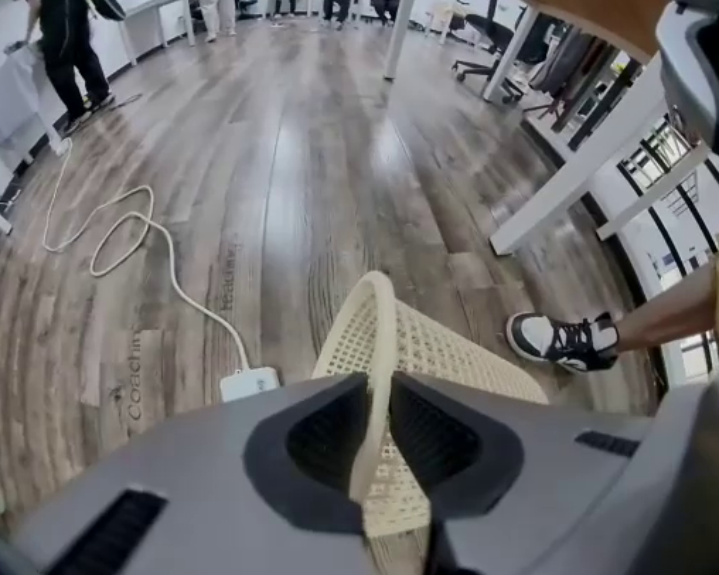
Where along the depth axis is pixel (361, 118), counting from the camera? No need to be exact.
0.63m
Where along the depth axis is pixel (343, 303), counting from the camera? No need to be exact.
0.39m
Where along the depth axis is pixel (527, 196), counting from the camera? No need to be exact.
0.59m
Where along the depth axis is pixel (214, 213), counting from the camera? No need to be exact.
0.43m
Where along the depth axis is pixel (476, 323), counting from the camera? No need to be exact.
0.40m
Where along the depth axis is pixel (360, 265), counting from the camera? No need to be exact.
0.42m
